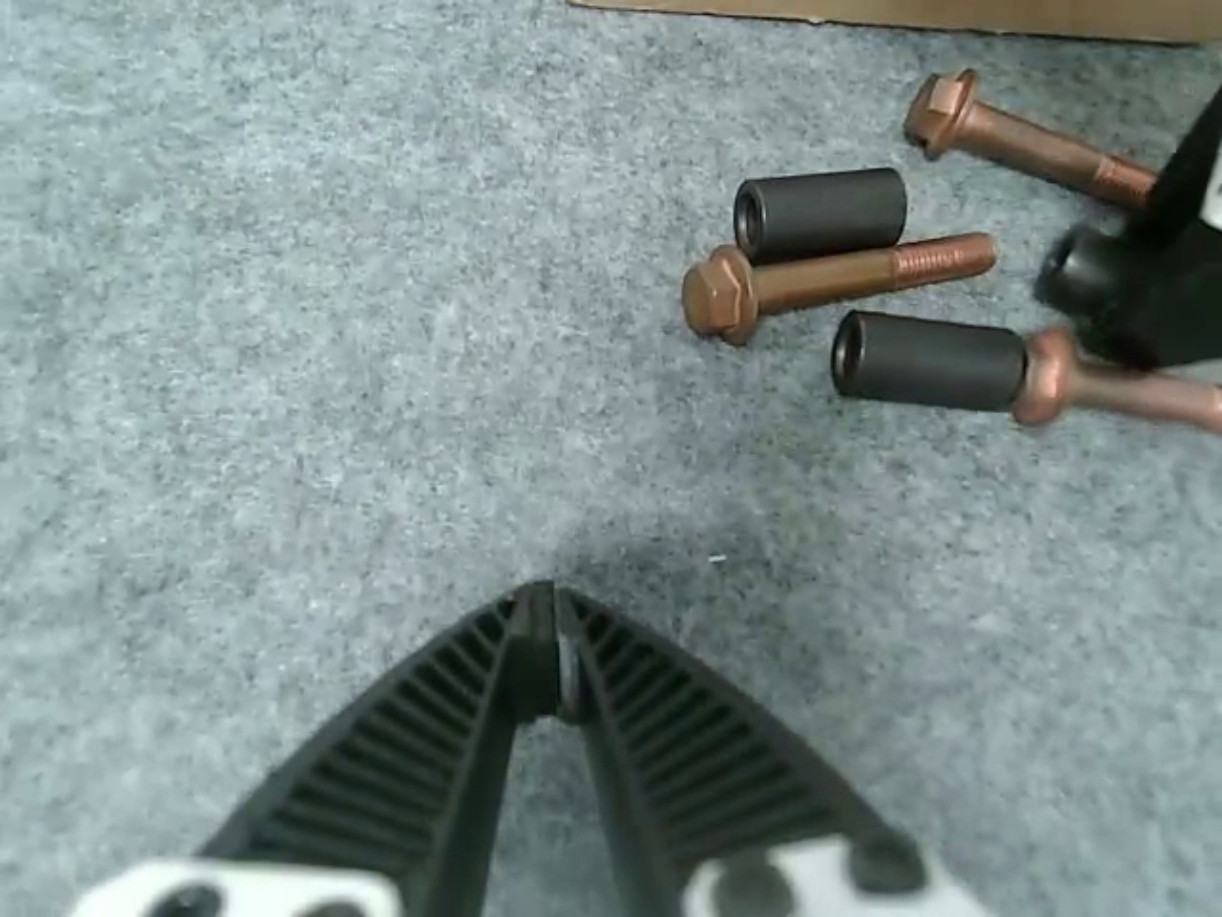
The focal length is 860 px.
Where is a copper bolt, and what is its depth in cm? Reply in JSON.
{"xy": [948, 119], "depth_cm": 20.4}
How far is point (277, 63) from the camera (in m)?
0.20
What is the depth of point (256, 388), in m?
0.17
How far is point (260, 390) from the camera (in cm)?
17.3
